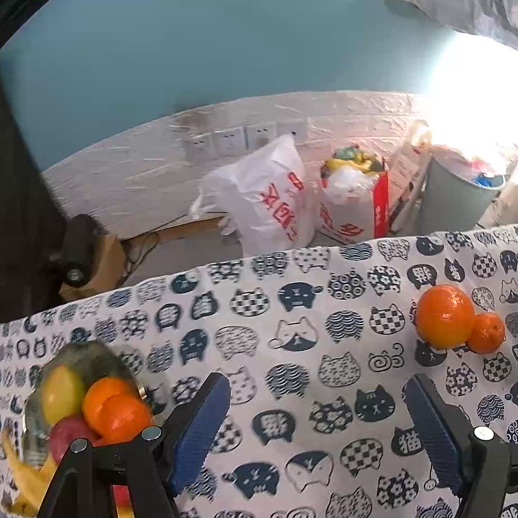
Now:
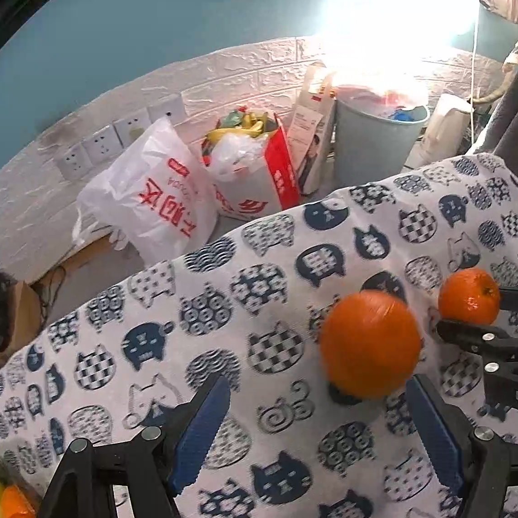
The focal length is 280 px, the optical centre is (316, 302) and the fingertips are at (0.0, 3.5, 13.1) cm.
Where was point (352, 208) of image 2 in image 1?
[445, 246]
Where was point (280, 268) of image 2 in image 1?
[398, 271]
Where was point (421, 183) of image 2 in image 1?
[491, 238]
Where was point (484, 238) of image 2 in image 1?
out of view
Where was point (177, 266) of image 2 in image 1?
[333, 252]
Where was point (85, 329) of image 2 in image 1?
[248, 274]
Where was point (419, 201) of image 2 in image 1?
[487, 250]
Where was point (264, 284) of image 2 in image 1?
[387, 278]
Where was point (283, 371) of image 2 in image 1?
[389, 334]
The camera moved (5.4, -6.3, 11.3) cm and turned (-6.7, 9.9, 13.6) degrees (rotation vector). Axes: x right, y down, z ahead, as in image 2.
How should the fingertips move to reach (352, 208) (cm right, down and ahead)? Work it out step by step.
Match in image 1: (445, 246)
Lens distortion: too large to triangulate
Depth ≈ 23.4 cm
Right of the camera ≈ 3.1 cm
Down from the camera ≈ -8.2 cm
From the fingertips = (right, down, depth) - fingertips = (3.1, -8.2, 23.4) - (0.0, 3.5, 13.1) = (3.1, -11.7, 10.3) cm
Between the fingers? no
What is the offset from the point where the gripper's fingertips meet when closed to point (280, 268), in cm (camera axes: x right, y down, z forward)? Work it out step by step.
Match in image 1: (398, 271)
Lens distortion: too large to triangulate
Depth ≈ 21.6 cm
Right of the camera = (x - centre x) · depth / focal length = (280 - 316) · 21.6 / 280 = -2.8 cm
Down from the camera = (y - centre y) · depth / focal length = (268 - 302) · 21.6 / 280 = -2.6 cm
From the fingertips = (right, down, depth) - fingertips = (-2.8, -2.6, 21.6) - (0.0, 3.5, 13.1) = (-2.8, -6.1, 8.5) cm
Between the fingers? no
